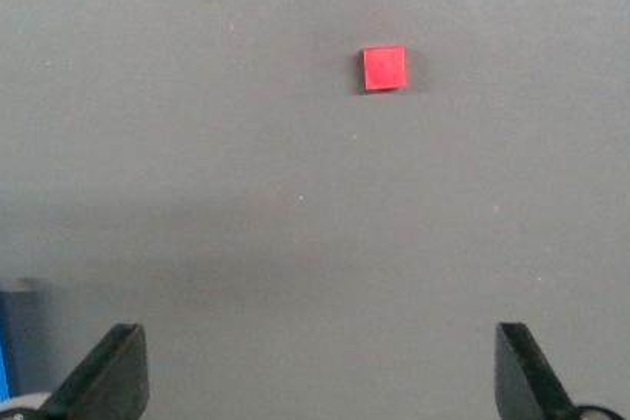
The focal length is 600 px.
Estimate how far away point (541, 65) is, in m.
0.56
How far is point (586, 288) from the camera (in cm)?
59.0
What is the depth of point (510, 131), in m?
0.57
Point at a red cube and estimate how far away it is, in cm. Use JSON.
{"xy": [383, 62], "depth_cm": 52.5}
